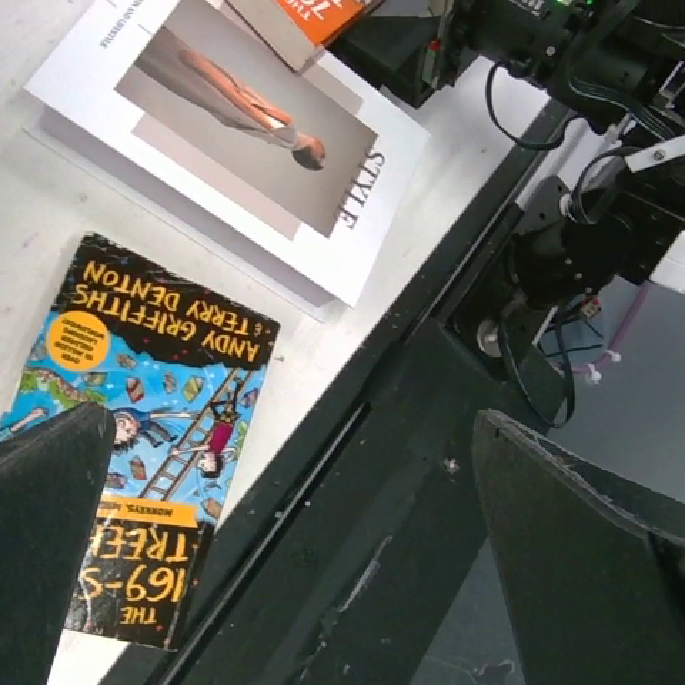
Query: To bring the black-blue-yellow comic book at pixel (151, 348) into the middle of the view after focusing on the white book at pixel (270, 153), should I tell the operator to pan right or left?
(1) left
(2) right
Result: 1
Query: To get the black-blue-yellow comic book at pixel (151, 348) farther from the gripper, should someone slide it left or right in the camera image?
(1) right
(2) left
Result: 2
